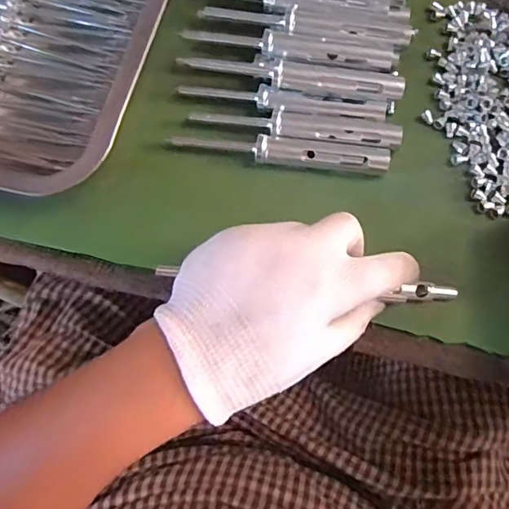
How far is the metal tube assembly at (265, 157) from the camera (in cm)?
32.4
